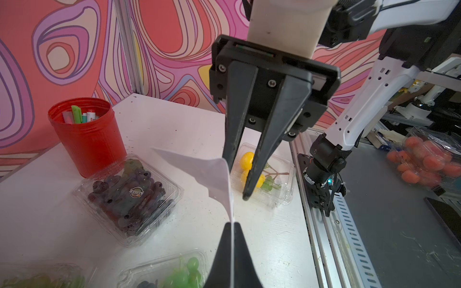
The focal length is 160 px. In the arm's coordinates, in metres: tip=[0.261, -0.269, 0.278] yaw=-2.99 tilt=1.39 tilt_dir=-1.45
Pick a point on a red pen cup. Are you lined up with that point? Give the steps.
Red pen cup: pixel (92, 141)
Spot straight below the gripper: below the image
Offset right in the image ≈ -0.275 m
Offset up in the image ≈ 0.226 m
Image right, in the arm's axes = (cos(yaw), sin(yaw)) = (cos(-2.99), sin(-2.99)) = (-0.989, -0.151)
Image up, in the arm's axes = (-sin(yaw), cos(yaw)) = (0.151, -0.989)
Move = offset right · image right + offset up · image up = -0.275 · (-0.989, -0.151) + 0.226 · (0.151, -0.989) = (0.306, -0.182) m
Target = tip + move = (0.261, -0.269) + (0.306, -0.182) = (0.567, -0.451) m
Length of the move = √(0.306² + (-0.182)²) = 0.356 m
Lined up (within 0.02 m)? 0.356 ≥ 0.02, so no
